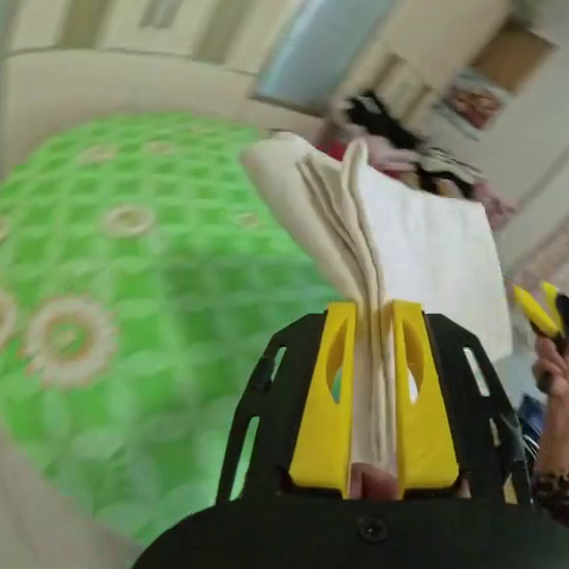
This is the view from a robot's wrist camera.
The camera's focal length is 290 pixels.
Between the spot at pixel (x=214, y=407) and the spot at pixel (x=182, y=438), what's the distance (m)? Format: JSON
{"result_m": 0.052}
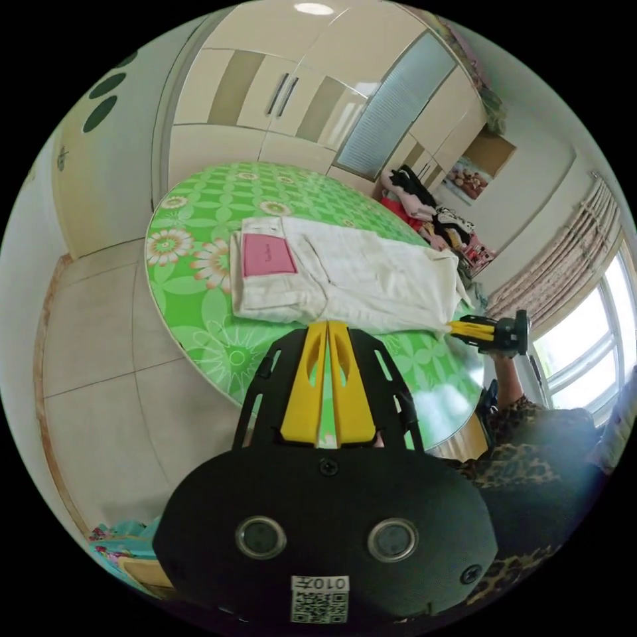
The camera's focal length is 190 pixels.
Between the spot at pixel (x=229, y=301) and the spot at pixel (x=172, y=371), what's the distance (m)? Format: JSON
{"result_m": 0.988}
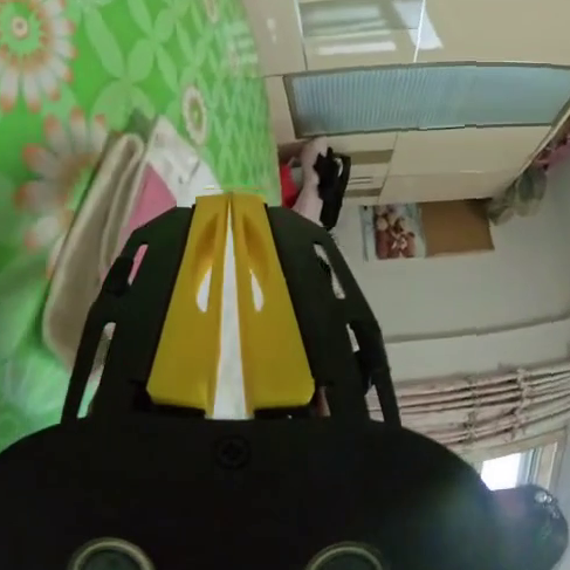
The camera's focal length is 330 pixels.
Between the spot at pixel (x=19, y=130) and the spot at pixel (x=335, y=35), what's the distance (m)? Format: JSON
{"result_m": 1.237}
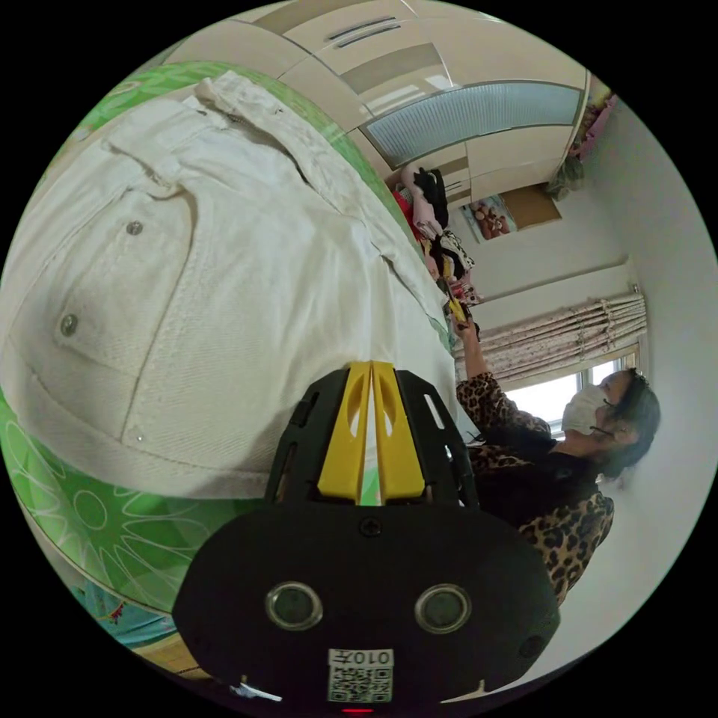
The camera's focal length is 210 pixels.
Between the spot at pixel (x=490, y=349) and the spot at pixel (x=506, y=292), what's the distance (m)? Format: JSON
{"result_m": 0.728}
